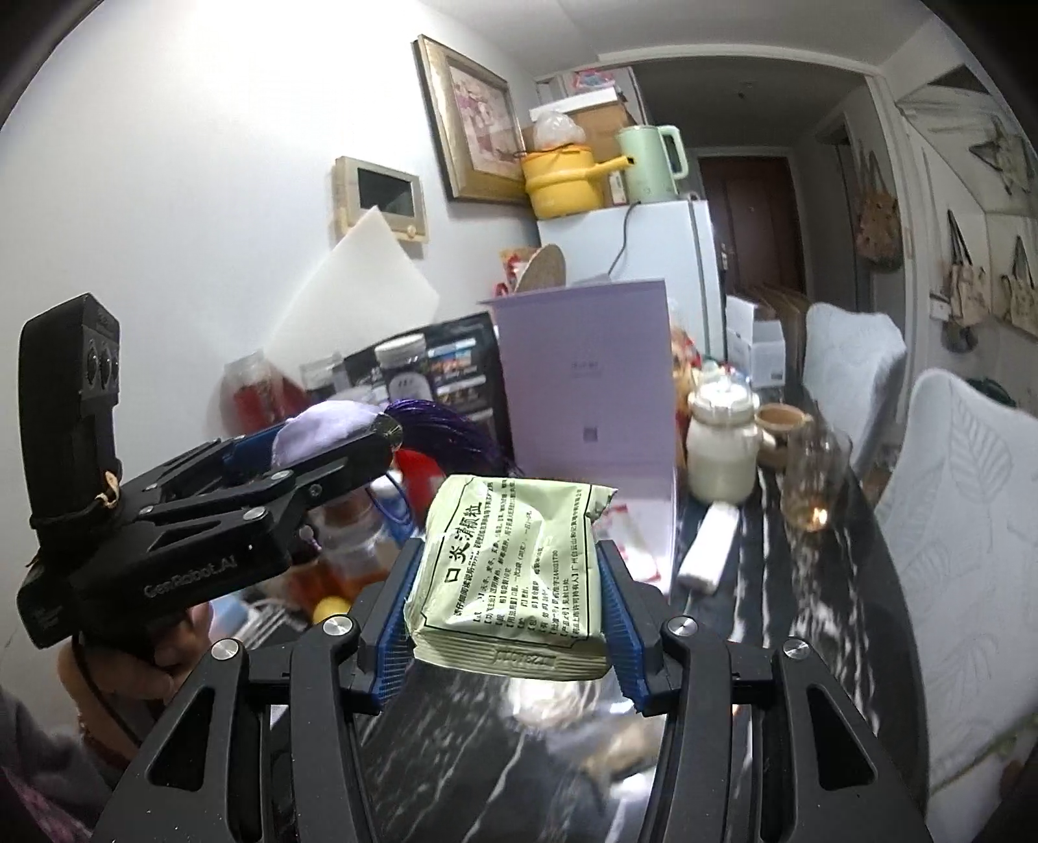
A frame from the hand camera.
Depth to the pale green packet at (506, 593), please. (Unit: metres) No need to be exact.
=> ~0.10 m
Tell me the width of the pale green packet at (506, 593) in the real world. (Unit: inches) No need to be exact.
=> ~2 in
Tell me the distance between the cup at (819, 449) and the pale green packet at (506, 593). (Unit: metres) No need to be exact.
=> ~0.44 m
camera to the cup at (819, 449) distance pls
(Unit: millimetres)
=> ~353 mm
